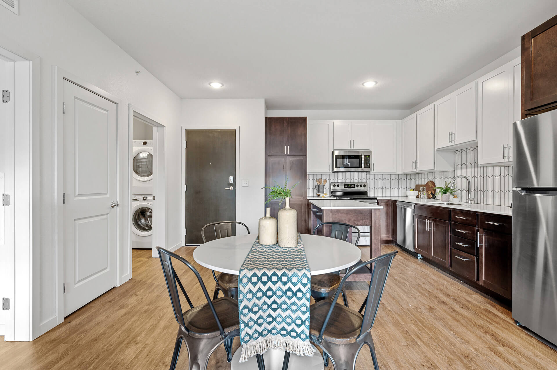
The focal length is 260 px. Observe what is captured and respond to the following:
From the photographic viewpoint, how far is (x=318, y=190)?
529cm

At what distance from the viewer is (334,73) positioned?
3527 millimetres

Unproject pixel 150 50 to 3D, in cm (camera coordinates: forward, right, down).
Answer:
(291, -143, -150)

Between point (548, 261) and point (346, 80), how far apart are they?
2977 mm

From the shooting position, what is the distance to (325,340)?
1191 mm

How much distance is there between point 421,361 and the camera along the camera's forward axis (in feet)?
5.39

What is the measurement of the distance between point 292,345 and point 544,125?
2201 millimetres

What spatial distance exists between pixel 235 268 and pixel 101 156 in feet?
6.93

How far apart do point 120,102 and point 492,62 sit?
4.42m

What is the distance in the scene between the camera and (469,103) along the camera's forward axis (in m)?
3.25

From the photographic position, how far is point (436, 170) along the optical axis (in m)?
4.11

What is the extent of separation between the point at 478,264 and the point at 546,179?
1261 millimetres

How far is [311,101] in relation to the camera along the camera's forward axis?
484cm

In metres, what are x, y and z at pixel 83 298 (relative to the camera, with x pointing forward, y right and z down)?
(2.35, -1.75, 1.03)

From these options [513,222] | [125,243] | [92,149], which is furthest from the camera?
[125,243]

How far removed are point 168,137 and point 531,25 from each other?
14.7 feet

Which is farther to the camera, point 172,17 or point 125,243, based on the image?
point 125,243

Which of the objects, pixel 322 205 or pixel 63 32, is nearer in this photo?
pixel 63 32

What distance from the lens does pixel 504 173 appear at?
3127mm

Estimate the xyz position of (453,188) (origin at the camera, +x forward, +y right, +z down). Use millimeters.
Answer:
(4062, 2713, 54)

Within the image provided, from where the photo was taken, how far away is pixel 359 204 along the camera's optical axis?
10.7 feet

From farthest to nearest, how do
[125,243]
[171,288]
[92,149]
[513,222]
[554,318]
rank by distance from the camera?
[125,243] > [92,149] > [513,222] > [554,318] > [171,288]

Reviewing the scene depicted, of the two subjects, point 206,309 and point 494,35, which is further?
point 494,35
